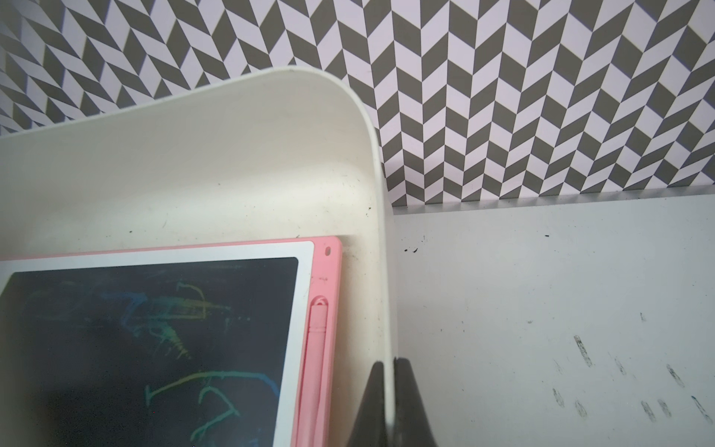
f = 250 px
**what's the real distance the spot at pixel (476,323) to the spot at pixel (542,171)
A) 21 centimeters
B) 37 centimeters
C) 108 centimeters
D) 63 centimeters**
A)

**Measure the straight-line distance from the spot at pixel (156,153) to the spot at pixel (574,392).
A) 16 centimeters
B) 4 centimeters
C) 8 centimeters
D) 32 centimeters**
D)

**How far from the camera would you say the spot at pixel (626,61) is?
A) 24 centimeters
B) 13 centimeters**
A)

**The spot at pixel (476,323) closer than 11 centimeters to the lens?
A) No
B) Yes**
A)

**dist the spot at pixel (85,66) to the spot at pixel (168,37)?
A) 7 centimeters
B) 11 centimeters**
B)

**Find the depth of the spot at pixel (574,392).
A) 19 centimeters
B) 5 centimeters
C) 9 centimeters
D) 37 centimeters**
A)

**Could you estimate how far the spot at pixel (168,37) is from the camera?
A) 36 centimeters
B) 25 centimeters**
B)

